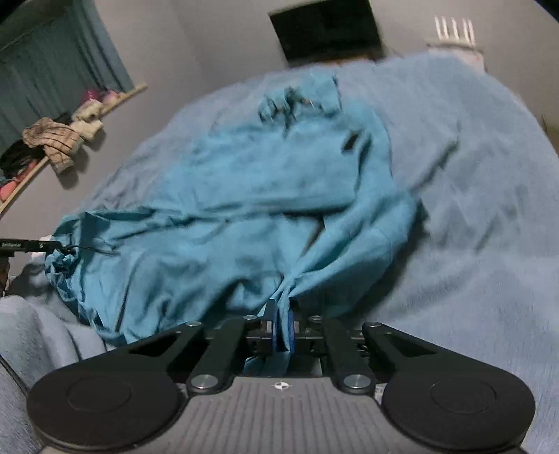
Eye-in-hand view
- Nearer to camera: pixel (473,158), or pixel (85,141)?
= pixel (473,158)
- Nearer to camera: pixel (301,51), or pixel (109,167)?
= pixel (301,51)
- Nearer to camera: pixel (428,65), or pixel (66,172)?
= pixel (428,65)
- camera to pixel (483,181) distance pls
(Unit: cm) Number only.
= 34
- Not the pixel distance, the real one: how far is pixel (428,65) from pixel (66,172) in cm? Number only.
= 253
- Please compute the straight-line distance between pixel (483,181) and pixel (301,51). (Unit: cm) Number only.
= 184
